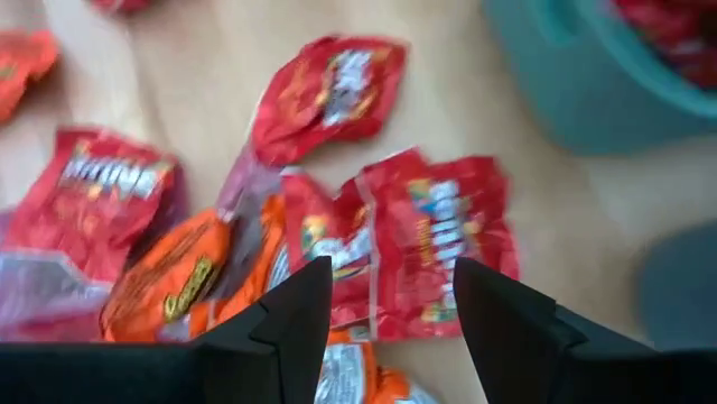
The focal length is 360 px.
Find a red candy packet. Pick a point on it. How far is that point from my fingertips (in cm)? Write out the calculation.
Where the fingertips would meet: at (395, 265), depth: about 10.9 cm
Red candy packet: at (83, 214), depth: about 16.8 cm
Forward = object depth - fingertip depth = 16.8 - 10.9 = 5.9 cm
Right of the fingertips: about -14.0 cm
Down from the fingertips: about -1.3 cm
Total distance = sqrt(forward^2 + right^2 + down^2) = sqrt(5.9^2 + (-14.0)^2 + (-1.3)^2) = 15.2 cm
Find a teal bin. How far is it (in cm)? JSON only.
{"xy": [613, 104], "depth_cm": 11.8}
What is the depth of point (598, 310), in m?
0.16
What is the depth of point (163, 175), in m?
0.17
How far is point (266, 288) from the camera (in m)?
0.15
